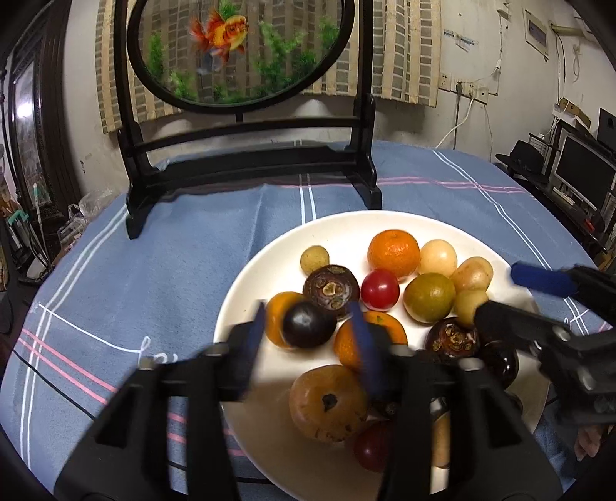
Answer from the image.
3D dist the spot at (x=456, y=273) to the spot at (x=276, y=91): 29.0 cm
the spot at (x=456, y=273) distance from viewpoint: 16.0 cm
camera-to-spot at (x=186, y=67) distance: 21.0 cm
proximity winner the spot at (x=488, y=222) vs the spot at (x=369, y=313): The spot at (x=369, y=313)
distance the spot at (x=284, y=312) to the spot at (x=186, y=67): 31.2 cm
far object the spot at (x=284, y=312) vs the spot at (x=143, y=370): The spot at (x=284, y=312)
sensor-to-spot at (x=276, y=91) distance: 26.0 cm
